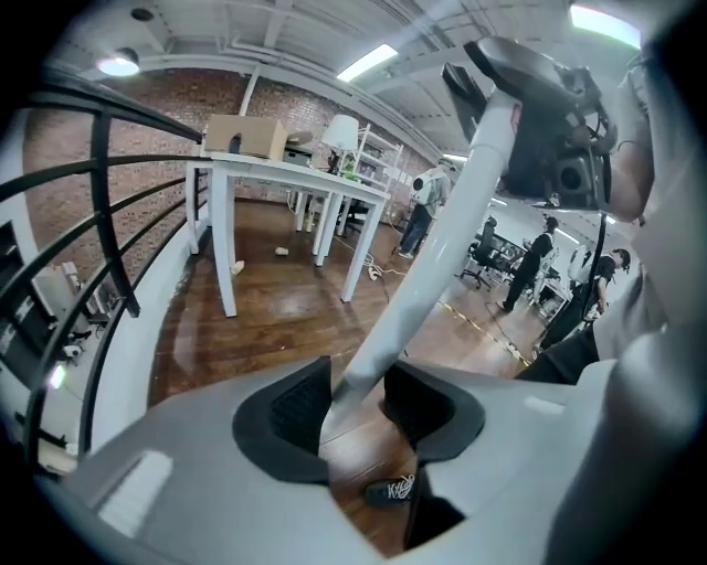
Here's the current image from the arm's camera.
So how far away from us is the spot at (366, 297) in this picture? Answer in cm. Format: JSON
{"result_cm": 132}
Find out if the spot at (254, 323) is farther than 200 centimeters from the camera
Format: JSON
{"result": false}
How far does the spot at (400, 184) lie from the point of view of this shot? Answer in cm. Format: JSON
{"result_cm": 438}
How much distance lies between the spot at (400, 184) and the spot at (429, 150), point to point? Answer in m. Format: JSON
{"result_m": 1.51}
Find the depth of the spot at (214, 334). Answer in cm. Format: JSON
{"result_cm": 65}
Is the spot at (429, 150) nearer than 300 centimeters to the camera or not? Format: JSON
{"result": false}
